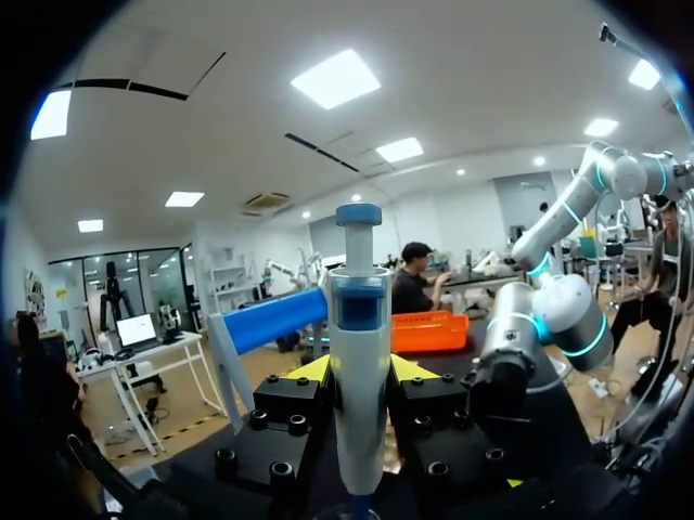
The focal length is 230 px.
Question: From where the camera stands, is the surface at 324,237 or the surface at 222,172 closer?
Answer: The surface at 222,172 is closer.

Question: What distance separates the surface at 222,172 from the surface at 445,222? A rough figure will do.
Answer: Approximately 15 feet.

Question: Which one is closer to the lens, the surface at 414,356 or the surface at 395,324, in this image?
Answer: Looks like the surface at 414,356.

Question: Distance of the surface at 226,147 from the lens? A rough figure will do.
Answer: The camera is 7 feet from the surface at 226,147.

